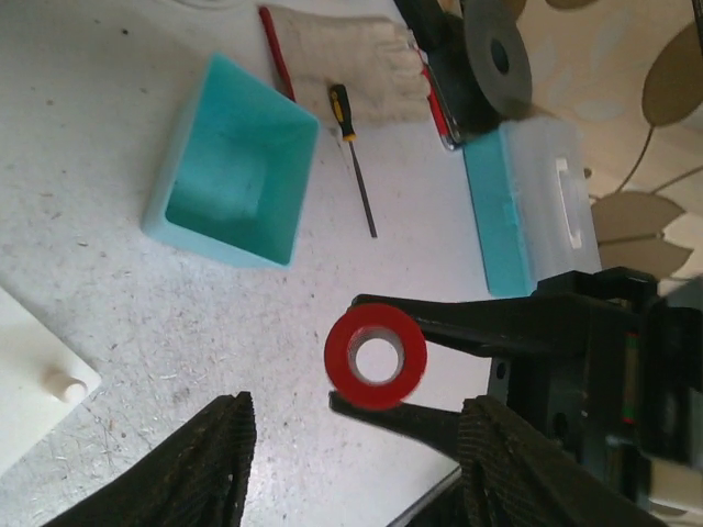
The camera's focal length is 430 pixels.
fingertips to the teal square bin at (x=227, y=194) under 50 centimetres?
Yes.
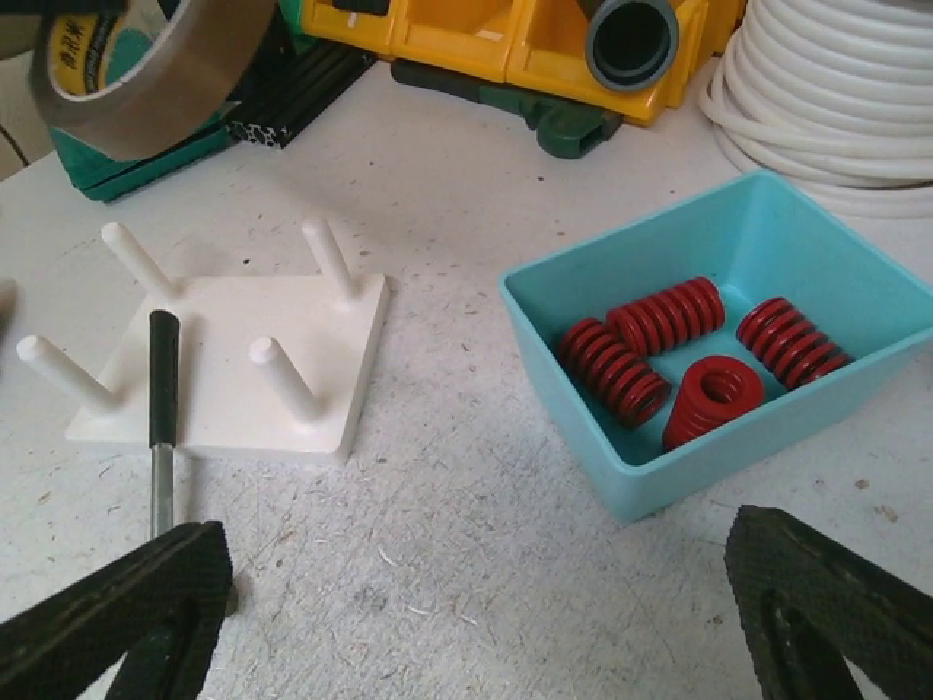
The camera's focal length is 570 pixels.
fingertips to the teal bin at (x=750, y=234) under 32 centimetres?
Yes.
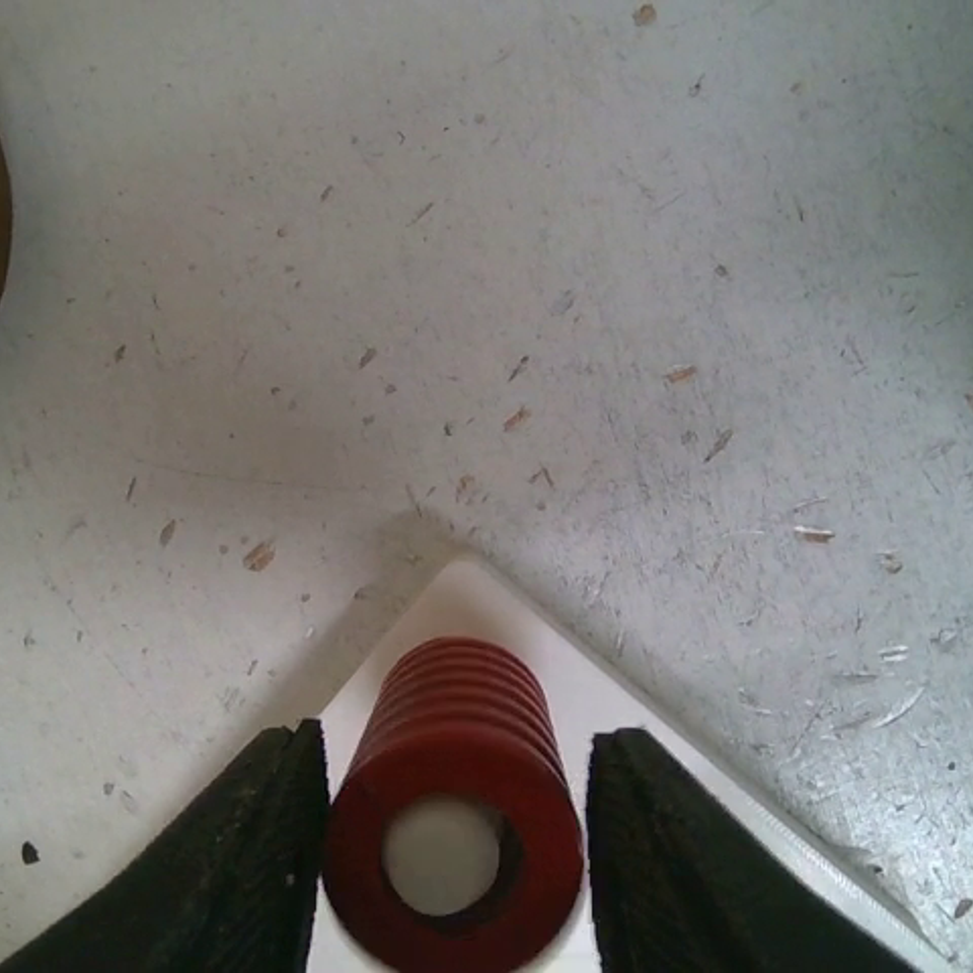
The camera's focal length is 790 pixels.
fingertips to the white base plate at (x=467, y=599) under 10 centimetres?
Yes.
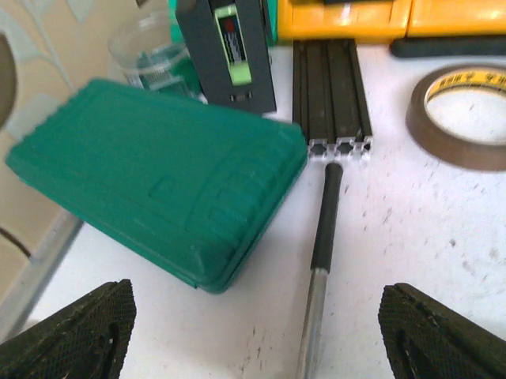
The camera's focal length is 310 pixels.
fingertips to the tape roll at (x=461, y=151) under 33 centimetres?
Yes.
